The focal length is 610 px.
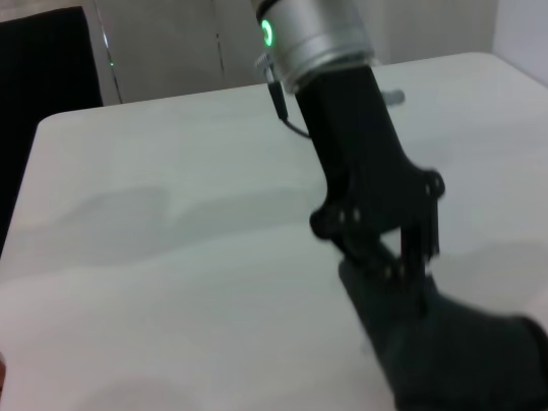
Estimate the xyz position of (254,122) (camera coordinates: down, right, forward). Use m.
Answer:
(-0.093, -0.022, 0.688)

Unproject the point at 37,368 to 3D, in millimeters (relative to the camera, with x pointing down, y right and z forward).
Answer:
(106, -153, 404)

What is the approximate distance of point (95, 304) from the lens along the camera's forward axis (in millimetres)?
453

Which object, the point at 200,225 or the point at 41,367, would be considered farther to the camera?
the point at 200,225

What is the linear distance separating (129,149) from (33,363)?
298mm

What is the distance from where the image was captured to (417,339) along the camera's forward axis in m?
0.351

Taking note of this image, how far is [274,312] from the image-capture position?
0.431 metres

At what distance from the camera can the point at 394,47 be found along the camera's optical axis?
1.210 metres

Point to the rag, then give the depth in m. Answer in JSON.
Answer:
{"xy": [460, 370], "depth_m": 0.347}

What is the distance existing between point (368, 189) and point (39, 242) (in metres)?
0.321

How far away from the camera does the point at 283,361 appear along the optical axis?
39.3cm

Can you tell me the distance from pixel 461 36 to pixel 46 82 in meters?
0.891

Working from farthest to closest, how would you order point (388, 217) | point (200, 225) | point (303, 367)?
point (200, 225) > point (303, 367) > point (388, 217)

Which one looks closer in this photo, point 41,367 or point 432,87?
point 41,367

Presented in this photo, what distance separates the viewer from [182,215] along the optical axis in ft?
1.785

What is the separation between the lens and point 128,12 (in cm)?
170.5

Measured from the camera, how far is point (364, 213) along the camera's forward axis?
12.64 inches

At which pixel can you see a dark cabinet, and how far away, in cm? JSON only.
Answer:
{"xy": [22, 132], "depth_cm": 134.6}

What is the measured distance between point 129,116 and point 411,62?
362mm
